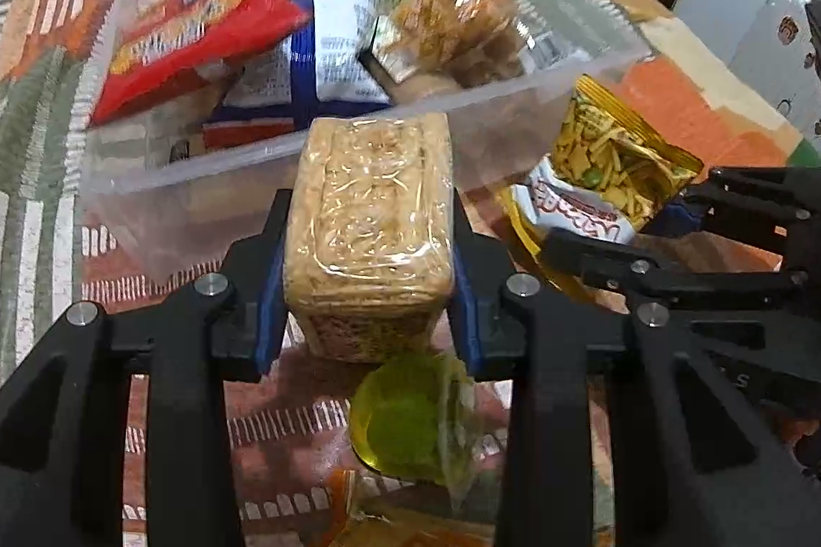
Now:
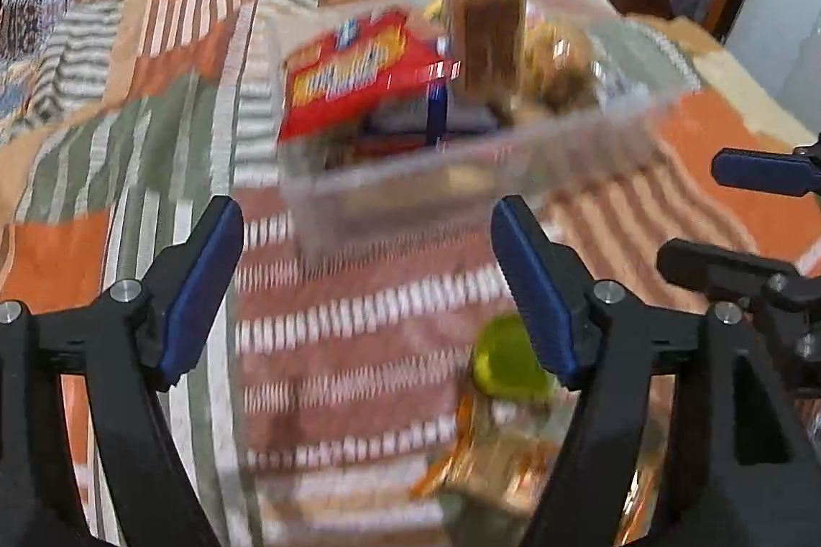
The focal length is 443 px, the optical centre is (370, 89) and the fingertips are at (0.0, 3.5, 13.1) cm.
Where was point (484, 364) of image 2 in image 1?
[360, 431]
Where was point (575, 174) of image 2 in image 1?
[495, 163]
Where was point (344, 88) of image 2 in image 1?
[167, 49]
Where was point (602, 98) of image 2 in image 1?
[528, 66]
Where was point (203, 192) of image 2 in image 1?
[56, 188]
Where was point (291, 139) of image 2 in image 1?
[110, 120]
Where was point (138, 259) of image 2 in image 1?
out of view
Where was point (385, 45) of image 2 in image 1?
out of view
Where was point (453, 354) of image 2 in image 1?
[328, 407]
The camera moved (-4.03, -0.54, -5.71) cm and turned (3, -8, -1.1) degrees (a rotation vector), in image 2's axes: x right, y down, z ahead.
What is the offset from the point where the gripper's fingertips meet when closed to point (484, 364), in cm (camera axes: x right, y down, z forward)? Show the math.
Match in image 1: (360, 431)
Lens distortion: too large to triangulate
Depth ≈ 16.2 cm
Right of the camera ≈ 5.0 cm
Down from the camera ≈ 12.1 cm
From the fingertips = (right, down, depth) − fingertips = (5.0, 12.1, 16.2) − (0.0, 3.5, 13.1) = (5.0, 8.6, 3.1) cm
Is that point where the fingertips would close? no
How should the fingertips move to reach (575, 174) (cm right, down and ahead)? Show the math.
Match in image 1: (495, 163)
Lens distortion: too large to triangulate
Depth ≈ 24.9 cm
Right of the camera ≈ 12.6 cm
Down from the camera ≈ 5.2 cm
From the fingertips = (right, down, depth) − fingertips = (12.6, 5.2, 24.9) − (0.0, 3.5, 13.1) = (12.6, 1.7, 11.8) cm
Is that point where the fingertips would close? no
